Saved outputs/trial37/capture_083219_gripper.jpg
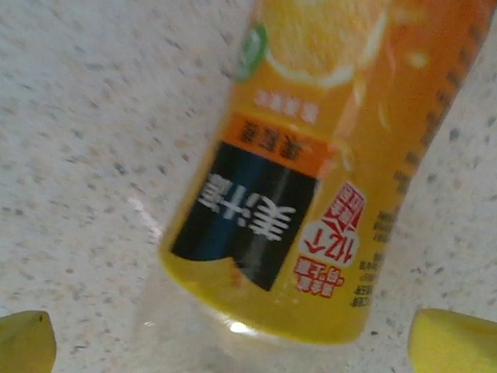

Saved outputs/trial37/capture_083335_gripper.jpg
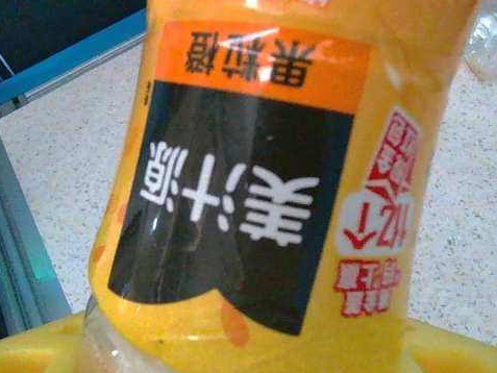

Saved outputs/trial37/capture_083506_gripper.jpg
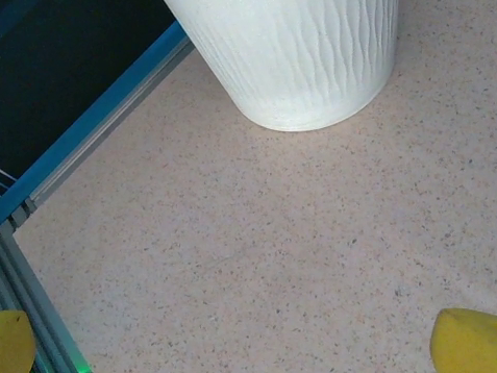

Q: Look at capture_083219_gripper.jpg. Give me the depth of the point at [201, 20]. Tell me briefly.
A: 15.1cm or so.
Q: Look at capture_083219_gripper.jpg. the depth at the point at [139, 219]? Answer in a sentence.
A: Its depth is about 16.1cm.
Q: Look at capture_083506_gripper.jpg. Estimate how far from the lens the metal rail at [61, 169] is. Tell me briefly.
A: Estimated at 64.1cm.
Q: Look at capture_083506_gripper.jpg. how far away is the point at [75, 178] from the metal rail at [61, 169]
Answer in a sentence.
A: It's about 6.1cm.
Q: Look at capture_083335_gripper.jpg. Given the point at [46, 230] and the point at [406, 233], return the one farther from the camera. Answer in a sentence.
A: I think the point at [46, 230].
